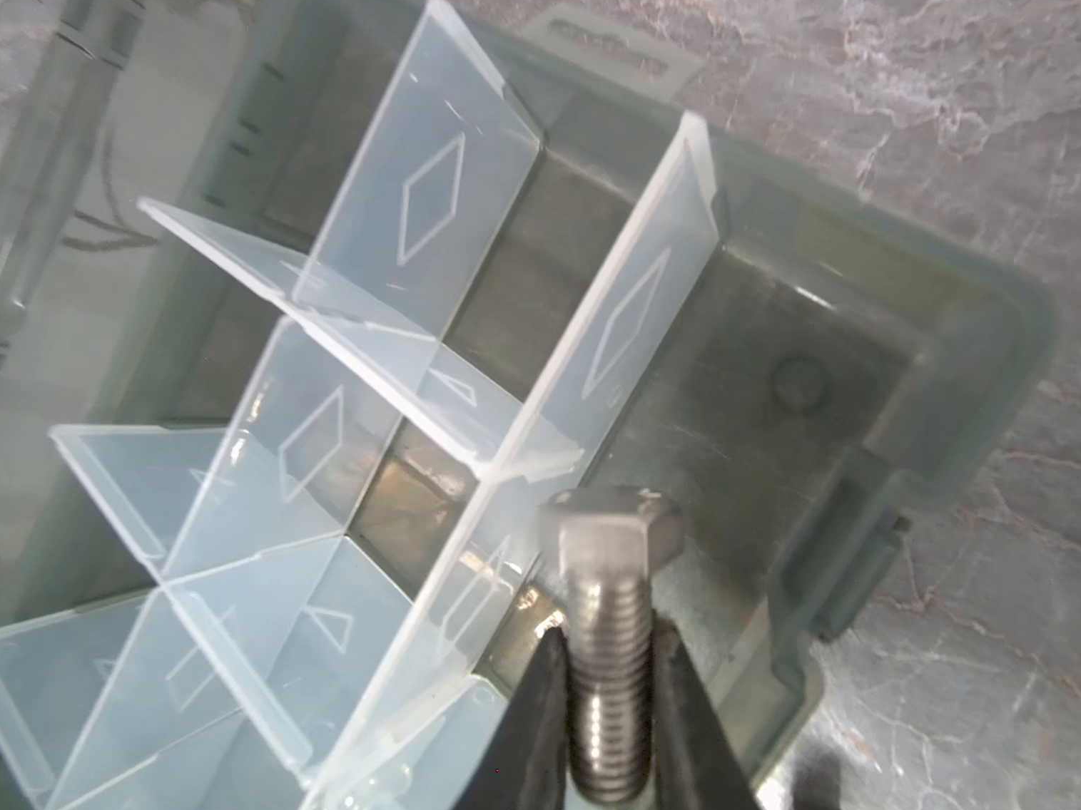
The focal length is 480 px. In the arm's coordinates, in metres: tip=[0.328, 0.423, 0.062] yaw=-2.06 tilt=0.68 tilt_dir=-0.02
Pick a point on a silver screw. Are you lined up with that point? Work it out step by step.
Silver screw: at (611, 540)
Spot straight below the gripper: (603, 655)
Offset right in the image ≈ 0.008 m
Offset up in the image ≈ 0.023 m
Image right, in the arm's axes = (cos(yaw), sin(yaw)) = (cos(-2.06), sin(-2.06)) = (-0.470, -0.883)
Image up, in the arm's axes = (-sin(yaw), cos(yaw)) = (0.883, -0.470)
Move = offset right × image right + offset up × image up = 0.008 × (-0.470, -0.883) + 0.023 × (0.883, -0.470) = (0.017, -0.018) m
Target = tip + move = (0.328, 0.423) + (0.017, -0.018) = (0.345, 0.405) m
Distance to move = √(0.017² + (-0.018)²) = 0.025 m
Lined up (within 0.02 m)? 0.025 ≥ 0.02, so no
